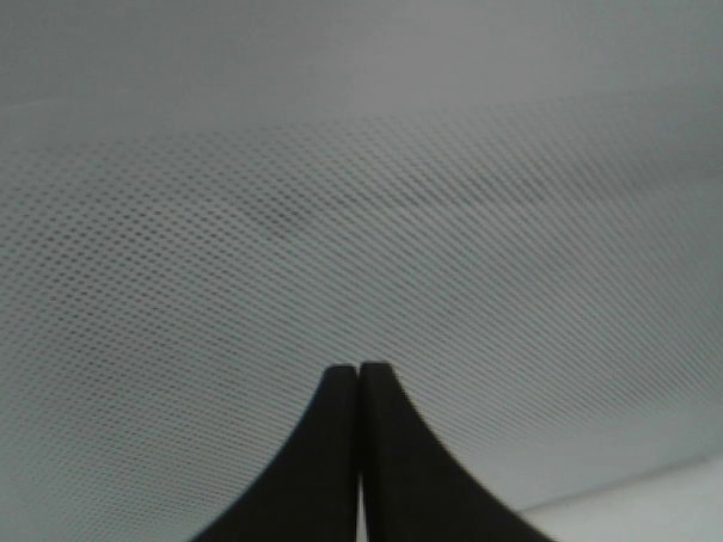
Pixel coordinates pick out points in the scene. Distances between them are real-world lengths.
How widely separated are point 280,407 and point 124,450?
5.8cm

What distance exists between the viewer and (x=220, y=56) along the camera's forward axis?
18.1 cm

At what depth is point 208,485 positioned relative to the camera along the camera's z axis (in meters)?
0.236

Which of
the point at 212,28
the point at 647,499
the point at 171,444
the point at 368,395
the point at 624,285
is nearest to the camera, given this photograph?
the point at 368,395

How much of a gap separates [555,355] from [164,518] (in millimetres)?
180

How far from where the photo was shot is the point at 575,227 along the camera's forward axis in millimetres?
245

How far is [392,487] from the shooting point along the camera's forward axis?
0.077 meters

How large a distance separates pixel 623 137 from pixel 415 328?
0.111 m

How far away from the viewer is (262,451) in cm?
23.8

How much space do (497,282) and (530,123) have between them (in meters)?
0.064

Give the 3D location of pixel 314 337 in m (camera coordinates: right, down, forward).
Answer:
(-0.018, 0.025, 0.226)

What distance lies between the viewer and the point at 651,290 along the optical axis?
0.903 feet

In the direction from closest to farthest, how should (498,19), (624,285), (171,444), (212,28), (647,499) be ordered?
(212,28) → (498,19) → (171,444) → (624,285) → (647,499)

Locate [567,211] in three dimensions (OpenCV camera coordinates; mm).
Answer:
(83, -24, 240)

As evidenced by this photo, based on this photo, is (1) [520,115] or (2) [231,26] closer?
(2) [231,26]

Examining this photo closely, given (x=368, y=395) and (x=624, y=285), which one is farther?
(x=624, y=285)

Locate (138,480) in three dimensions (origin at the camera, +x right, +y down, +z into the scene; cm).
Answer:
(-8.4, 7.9, 22.5)

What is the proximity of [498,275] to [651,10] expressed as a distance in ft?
0.366

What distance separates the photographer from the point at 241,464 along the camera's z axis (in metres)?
0.237

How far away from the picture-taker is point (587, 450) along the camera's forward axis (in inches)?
11.85

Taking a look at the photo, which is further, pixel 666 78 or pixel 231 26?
pixel 666 78

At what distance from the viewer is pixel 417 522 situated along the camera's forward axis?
69 mm

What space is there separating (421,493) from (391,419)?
0.020m
